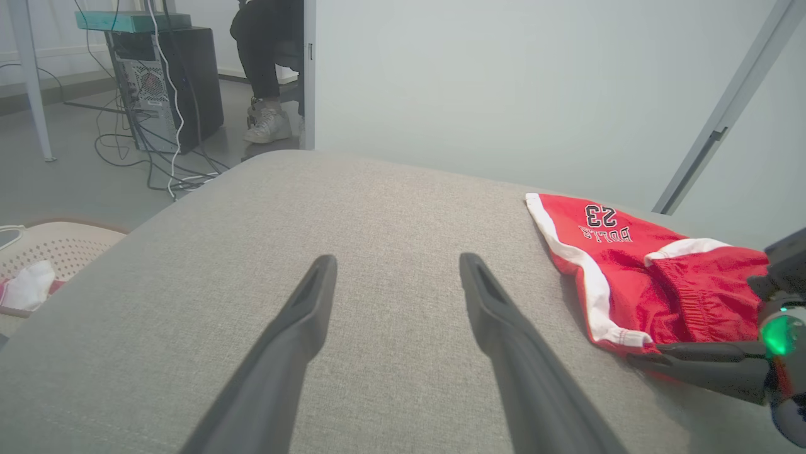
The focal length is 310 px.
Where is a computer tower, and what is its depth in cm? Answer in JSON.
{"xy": [147, 92], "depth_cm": 119.0}
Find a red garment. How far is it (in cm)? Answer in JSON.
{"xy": [667, 294], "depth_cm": 28.0}
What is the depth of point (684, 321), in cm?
25.7
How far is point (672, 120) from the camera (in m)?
0.72
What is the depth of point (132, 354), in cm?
21.0
